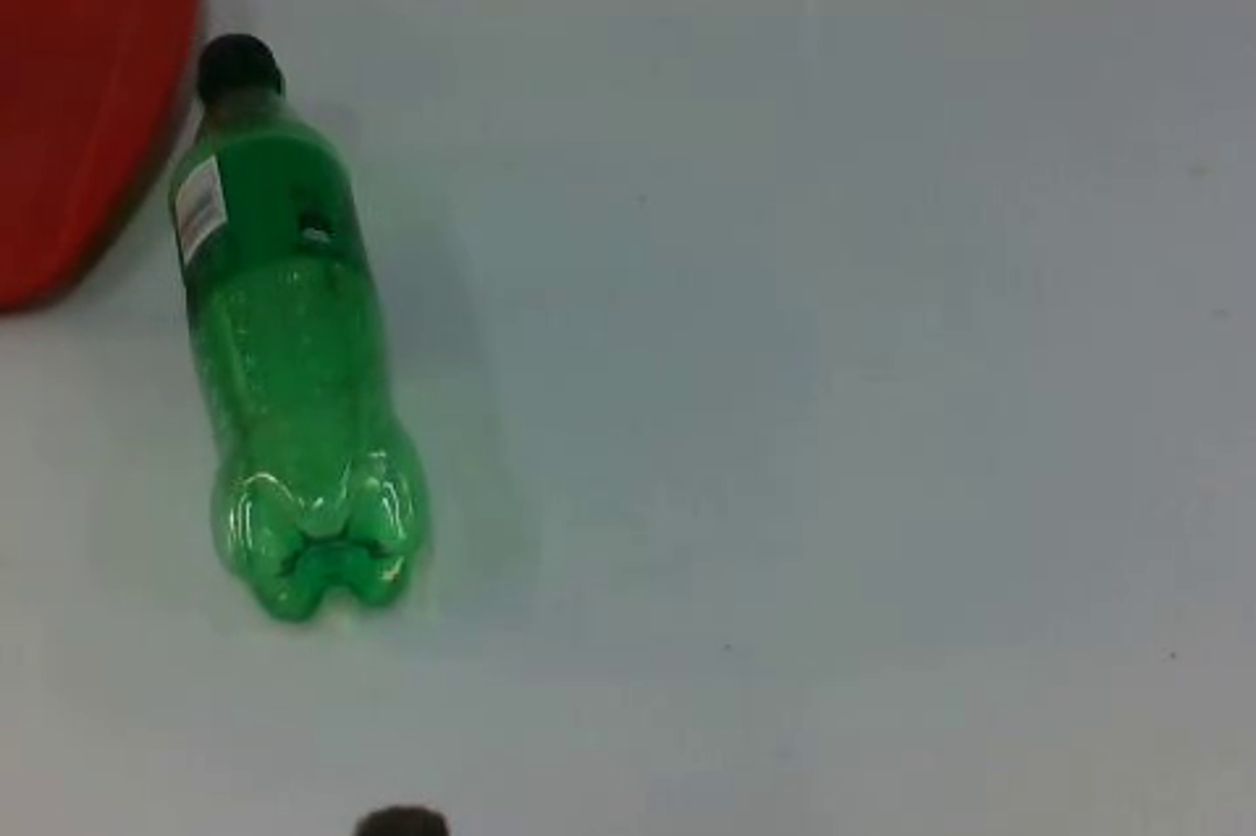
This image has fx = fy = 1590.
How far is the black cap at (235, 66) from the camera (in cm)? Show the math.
Physical span ≈ 2.8 cm
Edges: (197, 72), (275, 60)
Span in pixels = √((275 - 197)² + (72 - 60)²) = 79 px
Depth = focal length × physical span / span in pixels = 1590 × 2.8 / 79 = 56.4 cm
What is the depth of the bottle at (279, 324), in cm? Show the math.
Physical span ≈ 5.8 cm
Edges: (192, 336), (379, 311)
Span in pixels = √((379 - 192)² + (336 - 311)²) = 189 px
Depth = focal length × physical span / span in pixels = 1590 × 5.8 / 189 = 48.8 cm
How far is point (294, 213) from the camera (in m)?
0.503
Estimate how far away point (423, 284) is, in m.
0.567
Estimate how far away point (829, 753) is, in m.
0.445
